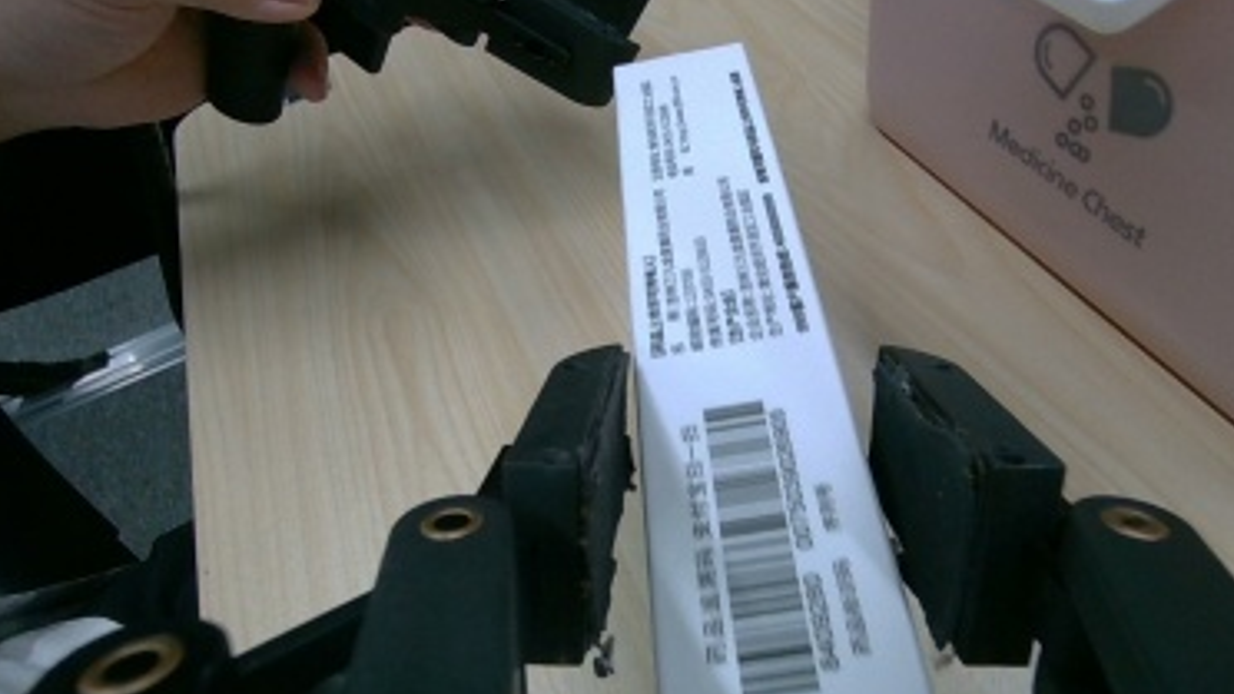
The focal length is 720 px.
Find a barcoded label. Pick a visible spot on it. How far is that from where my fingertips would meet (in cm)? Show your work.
Where the fingertips would meet: pixel (745, 413), depth ≈ 11.2 cm
Barcoded label: pixel (774, 662), depth ≈ 7.6 cm
Forward = object depth − fingertip depth = 7.6 − 11.2 = -3.6 cm
Right of the fingertips ≈ 0.0 cm
Down from the fingertips ≈ 2.4 cm
Total distance = √(forward² + right² + down²) = √((-3.6)² + 0.0² + 2.4²) = 4.3 cm
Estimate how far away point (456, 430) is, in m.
0.213
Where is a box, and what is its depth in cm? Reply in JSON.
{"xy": [1172, 147], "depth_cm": 15.9}
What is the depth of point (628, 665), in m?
0.167
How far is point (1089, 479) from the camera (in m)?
0.179
